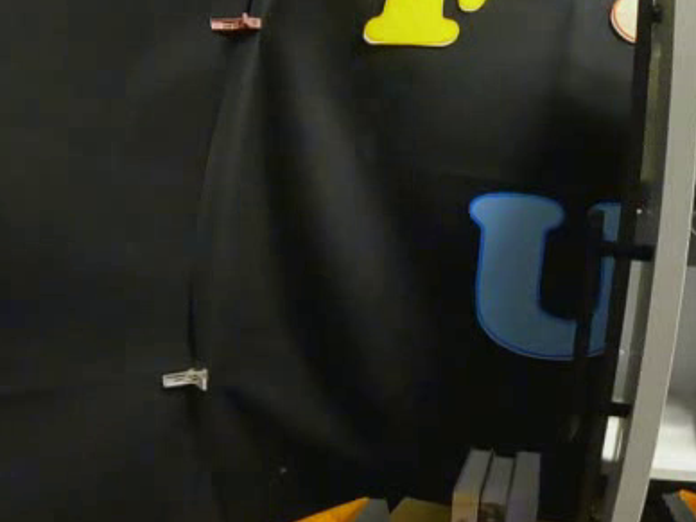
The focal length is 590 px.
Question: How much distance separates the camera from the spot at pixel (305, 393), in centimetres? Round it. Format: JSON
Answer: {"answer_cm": 109}

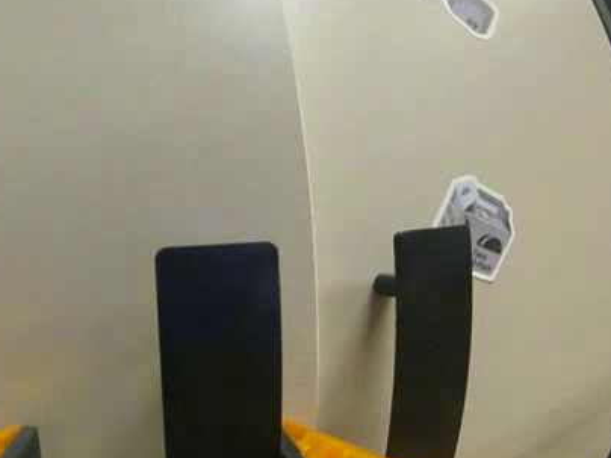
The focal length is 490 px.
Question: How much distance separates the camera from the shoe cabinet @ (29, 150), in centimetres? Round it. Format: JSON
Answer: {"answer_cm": 14}

